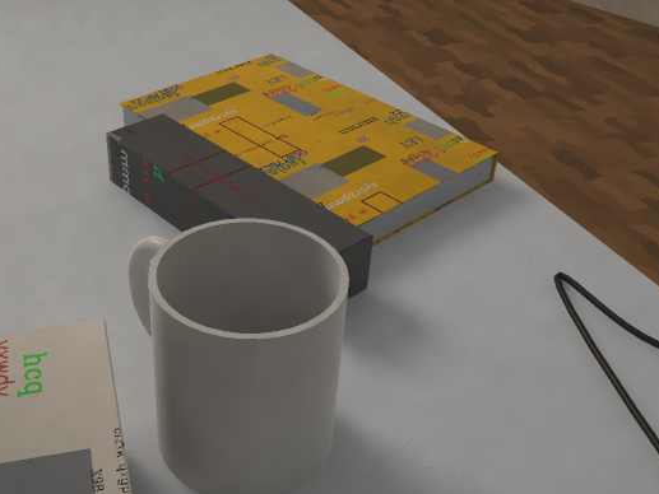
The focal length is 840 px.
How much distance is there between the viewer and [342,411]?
398 millimetres

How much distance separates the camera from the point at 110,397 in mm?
294

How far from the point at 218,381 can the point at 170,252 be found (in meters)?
0.062

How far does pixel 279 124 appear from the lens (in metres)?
0.590

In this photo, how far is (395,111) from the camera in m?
0.618

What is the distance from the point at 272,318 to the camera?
0.390 meters

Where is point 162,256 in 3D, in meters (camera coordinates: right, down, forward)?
(-0.068, 0.004, 0.336)

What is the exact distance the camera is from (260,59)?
68.5 cm

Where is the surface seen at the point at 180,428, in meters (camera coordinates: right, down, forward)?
(-0.060, 0.073, 0.337)

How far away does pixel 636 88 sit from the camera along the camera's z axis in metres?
2.708

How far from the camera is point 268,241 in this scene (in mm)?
366

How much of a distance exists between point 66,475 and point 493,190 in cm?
38.4

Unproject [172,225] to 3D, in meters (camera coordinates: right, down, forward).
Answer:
(-0.097, -0.013, 0.514)

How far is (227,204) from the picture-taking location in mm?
470
